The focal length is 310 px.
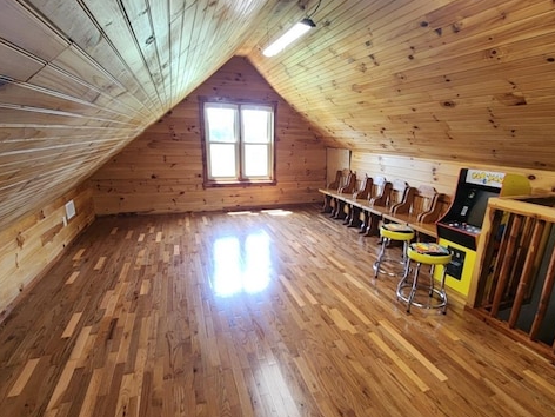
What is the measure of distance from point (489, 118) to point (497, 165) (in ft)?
2.60

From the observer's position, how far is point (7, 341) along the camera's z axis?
7.50 ft

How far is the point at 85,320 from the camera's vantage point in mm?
2534

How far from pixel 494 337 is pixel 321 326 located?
1331 mm

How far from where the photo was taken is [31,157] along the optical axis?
47.3 inches

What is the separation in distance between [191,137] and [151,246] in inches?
94.8

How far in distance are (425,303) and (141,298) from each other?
102 inches

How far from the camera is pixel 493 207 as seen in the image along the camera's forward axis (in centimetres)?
245

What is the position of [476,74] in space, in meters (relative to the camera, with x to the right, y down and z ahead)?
(1.48, -0.98, 2.34)

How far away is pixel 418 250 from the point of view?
2651 millimetres

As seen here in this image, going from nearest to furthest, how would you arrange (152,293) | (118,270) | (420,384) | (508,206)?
(420,384) → (508,206) → (152,293) → (118,270)

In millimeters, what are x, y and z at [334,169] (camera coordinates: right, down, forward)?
(1200, -786, 6527)

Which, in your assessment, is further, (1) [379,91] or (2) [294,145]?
(2) [294,145]

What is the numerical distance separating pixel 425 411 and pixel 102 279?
10.1 feet

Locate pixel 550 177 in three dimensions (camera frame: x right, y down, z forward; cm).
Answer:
(246, -27, 271)

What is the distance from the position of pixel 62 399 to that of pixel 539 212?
128 inches

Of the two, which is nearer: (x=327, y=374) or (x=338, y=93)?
(x=327, y=374)

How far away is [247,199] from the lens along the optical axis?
6.40 meters

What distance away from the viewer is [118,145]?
3366 mm

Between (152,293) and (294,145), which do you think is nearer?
(152,293)

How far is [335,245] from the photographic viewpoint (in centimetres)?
434

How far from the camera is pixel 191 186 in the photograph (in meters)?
6.04

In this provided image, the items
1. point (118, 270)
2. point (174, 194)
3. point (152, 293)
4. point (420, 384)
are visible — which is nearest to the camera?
point (420, 384)
